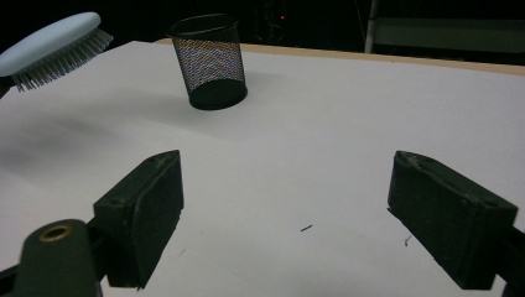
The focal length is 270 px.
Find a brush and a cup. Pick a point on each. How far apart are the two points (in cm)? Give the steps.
Brush: at (66, 43), depth ≈ 27.9 cm
Cup: at (203, 35), depth ≈ 29.3 cm
Offset across the image ≈ 14.2 cm
Depth offset = 29.3 - 27.9 = 1.4 cm
Distance = √(offset across the image² + depth offset²) = √(14.2² + 1.4²) = 14.3 cm
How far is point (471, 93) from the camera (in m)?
0.321
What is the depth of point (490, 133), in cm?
26.1
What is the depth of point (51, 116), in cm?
38.6
